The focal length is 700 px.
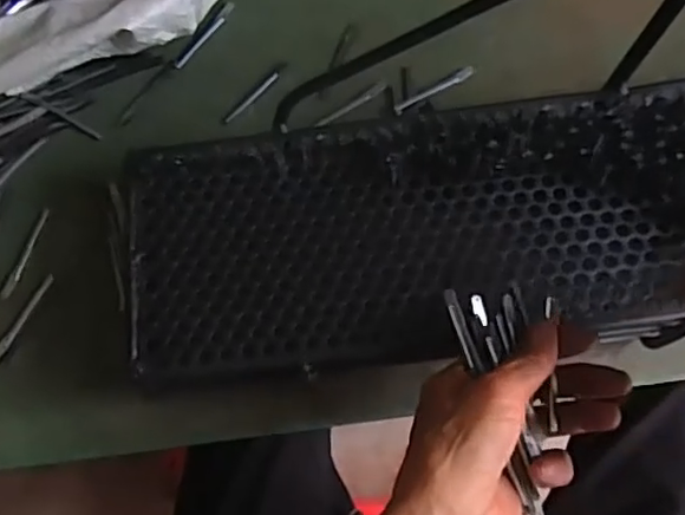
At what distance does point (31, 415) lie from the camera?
1.454 feet

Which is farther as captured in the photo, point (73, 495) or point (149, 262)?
point (73, 495)

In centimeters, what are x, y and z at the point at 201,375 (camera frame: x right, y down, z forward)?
(-8.0, 6.6, 39.1)

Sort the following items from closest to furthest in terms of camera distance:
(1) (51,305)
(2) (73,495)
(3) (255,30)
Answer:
1. (1) (51,305)
2. (3) (255,30)
3. (2) (73,495)

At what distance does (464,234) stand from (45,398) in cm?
28.5

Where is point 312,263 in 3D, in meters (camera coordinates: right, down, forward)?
(-0.018, 0.004, 0.416)

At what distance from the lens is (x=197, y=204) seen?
0.420 metres

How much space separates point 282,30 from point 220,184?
0.551 feet

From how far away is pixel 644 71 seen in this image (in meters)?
0.521

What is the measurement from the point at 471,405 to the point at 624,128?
0.190 metres

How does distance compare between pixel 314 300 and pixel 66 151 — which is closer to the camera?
pixel 314 300

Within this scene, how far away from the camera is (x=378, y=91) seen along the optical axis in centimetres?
50.7

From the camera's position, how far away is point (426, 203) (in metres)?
0.418

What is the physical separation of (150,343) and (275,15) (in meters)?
0.277

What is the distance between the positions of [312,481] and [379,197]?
0.246 metres

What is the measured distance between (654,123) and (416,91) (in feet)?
0.566

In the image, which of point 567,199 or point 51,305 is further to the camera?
point 51,305

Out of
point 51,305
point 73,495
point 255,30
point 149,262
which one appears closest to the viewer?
point 149,262

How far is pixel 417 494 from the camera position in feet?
0.957

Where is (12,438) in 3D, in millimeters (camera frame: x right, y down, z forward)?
(-211, 116, 440)

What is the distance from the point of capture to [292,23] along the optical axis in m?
0.531

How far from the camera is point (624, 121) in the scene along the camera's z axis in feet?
1.322

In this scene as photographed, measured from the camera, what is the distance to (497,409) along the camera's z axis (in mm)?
316
